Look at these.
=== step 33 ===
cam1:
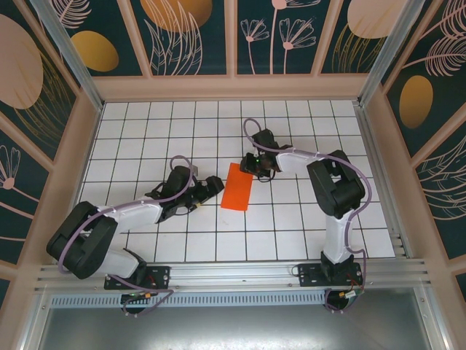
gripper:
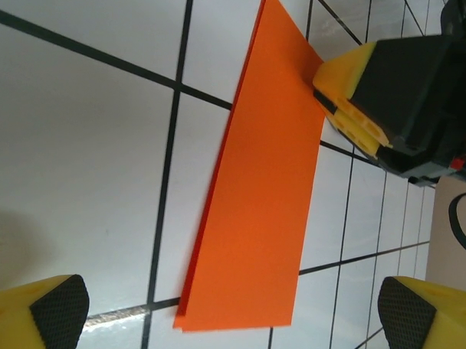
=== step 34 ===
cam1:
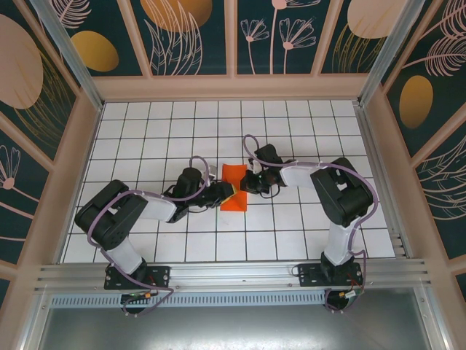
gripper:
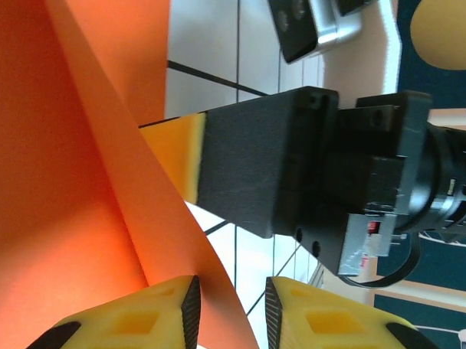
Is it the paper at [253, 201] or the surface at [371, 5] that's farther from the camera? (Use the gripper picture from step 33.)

surface at [371, 5]

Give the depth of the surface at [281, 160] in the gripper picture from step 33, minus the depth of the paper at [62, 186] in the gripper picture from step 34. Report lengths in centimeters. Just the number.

9.2

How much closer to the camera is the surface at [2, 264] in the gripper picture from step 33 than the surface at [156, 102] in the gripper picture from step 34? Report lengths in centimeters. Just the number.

5.4

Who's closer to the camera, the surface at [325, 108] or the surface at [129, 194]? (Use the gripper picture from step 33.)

surface at [129, 194]

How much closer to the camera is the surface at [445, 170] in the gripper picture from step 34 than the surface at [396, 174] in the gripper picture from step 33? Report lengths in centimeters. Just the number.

7.9

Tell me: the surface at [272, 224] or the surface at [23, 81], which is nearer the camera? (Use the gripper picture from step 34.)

surface at [23, 81]

